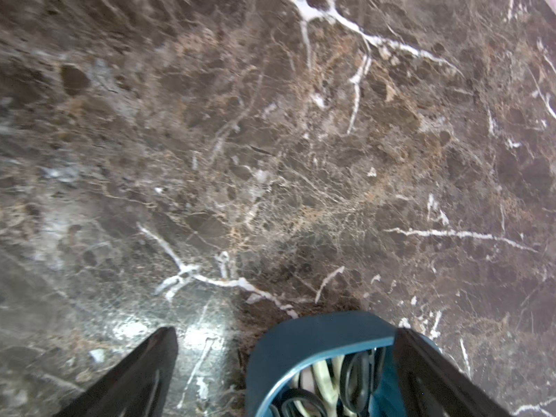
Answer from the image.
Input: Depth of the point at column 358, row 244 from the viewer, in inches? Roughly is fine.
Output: The point at column 358, row 244 sits about 9 in away.
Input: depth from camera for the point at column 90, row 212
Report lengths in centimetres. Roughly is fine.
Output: It's roughly 16 cm from the lens.
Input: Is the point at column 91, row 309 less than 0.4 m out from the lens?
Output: Yes
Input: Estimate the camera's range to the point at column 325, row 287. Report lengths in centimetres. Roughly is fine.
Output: Close to 22 cm.
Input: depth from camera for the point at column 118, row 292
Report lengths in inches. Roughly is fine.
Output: The depth is 7 in.
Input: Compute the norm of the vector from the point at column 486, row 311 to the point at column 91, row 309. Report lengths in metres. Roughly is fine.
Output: Looks like 0.43 m.
